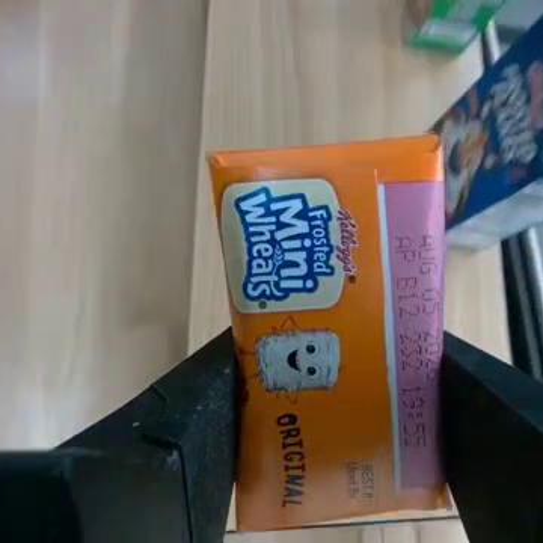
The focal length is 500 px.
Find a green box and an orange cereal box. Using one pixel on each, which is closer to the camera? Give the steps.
Green box: pixel (444, 23), depth ≈ 31.4 cm
Orange cereal box: pixel (329, 208), depth ≈ 8.5 cm
Compare the depths: 8.5 < 31.4
Closer: orange cereal box
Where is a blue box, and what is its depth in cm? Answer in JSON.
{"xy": [537, 130], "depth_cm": 21.5}
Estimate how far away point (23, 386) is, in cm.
27.6
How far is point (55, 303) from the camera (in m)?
0.289
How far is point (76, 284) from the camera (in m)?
0.295
